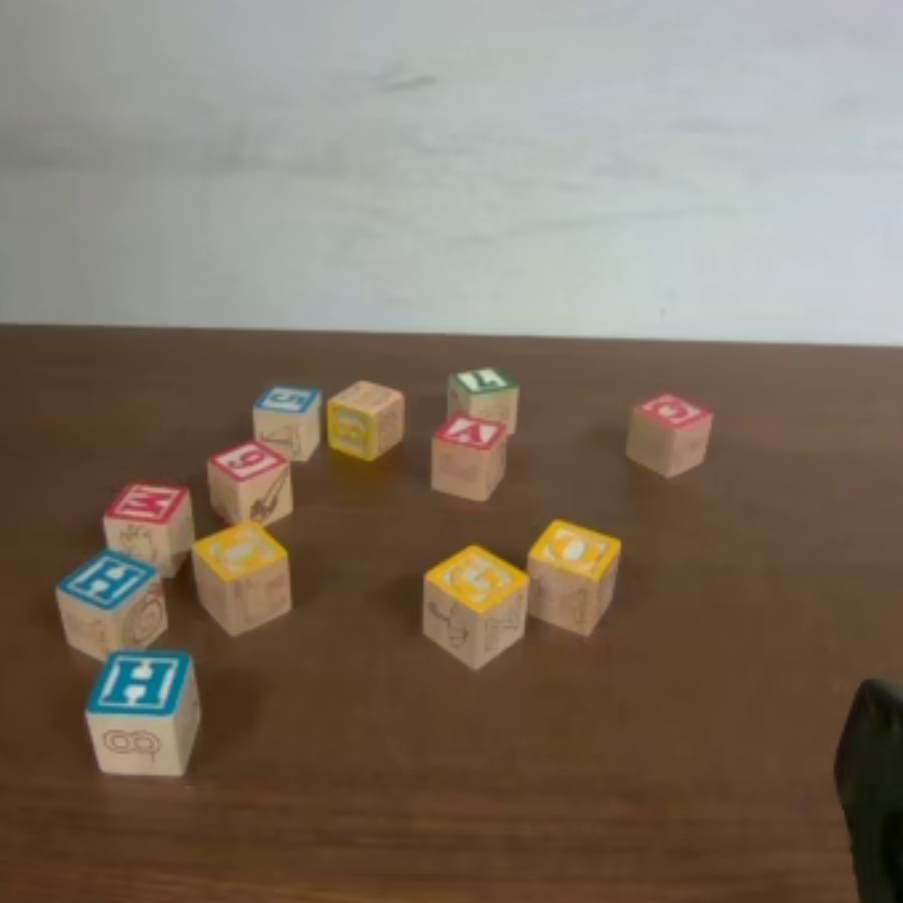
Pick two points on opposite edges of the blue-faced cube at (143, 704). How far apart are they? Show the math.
True size ≈ 4.1 cm
Edges: (143, 651), (143, 773)
Size in pixels = 773 - 651 = 122 px
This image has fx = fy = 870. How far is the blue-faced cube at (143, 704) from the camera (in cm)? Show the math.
Depth = focal length · true size / size in pixels = 870 · 4.1 / 122 = 29.2 cm
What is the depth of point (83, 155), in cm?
59.2
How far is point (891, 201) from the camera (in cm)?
55.9
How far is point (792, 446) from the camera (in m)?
0.49
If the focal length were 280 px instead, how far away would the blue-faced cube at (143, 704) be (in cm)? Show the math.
Depth = focal length · true size / size in pixels = 280 · 4.1 / 122 = 9.4 cm
